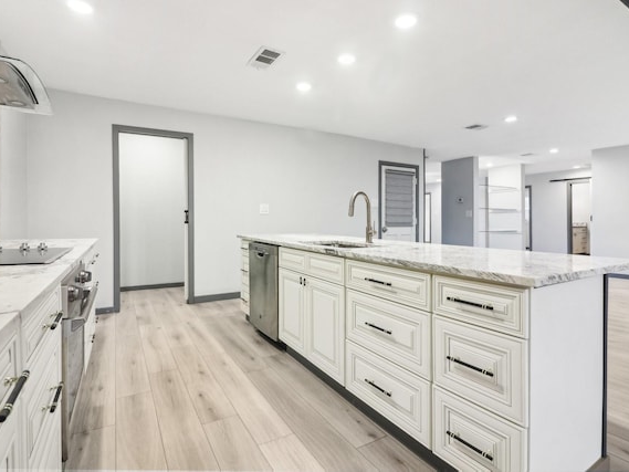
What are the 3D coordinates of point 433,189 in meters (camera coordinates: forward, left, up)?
(12.15, -4.23, 1.64)

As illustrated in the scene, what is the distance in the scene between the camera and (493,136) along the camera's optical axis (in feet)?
18.0

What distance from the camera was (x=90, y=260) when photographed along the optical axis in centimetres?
240

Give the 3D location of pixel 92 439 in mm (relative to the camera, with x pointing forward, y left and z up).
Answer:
(1673, 1058, -970)

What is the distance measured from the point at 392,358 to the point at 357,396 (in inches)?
16.3

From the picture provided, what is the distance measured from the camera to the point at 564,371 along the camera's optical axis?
1.22 m

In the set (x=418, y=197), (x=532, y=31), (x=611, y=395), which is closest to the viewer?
(x=611, y=395)

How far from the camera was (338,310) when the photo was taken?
200 cm

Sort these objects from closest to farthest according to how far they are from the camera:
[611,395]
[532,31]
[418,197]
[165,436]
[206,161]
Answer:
[165,436] < [611,395] < [532,31] < [206,161] < [418,197]

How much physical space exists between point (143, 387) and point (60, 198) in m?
2.51

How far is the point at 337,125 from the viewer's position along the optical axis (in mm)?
5002

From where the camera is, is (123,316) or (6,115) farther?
(123,316)

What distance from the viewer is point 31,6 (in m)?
2.22

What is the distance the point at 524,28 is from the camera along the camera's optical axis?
7.86 feet

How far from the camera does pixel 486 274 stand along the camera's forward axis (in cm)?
116

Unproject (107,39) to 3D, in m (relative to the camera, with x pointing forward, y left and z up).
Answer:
(2.61, 1.54, 1.46)

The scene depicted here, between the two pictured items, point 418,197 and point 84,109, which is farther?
point 418,197

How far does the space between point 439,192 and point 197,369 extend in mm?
11132

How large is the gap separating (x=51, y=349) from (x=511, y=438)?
5.01 ft

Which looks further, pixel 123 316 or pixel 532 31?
pixel 123 316

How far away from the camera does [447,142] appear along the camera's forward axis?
19.4 ft

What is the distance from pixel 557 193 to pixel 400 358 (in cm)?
969

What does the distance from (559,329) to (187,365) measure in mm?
2298
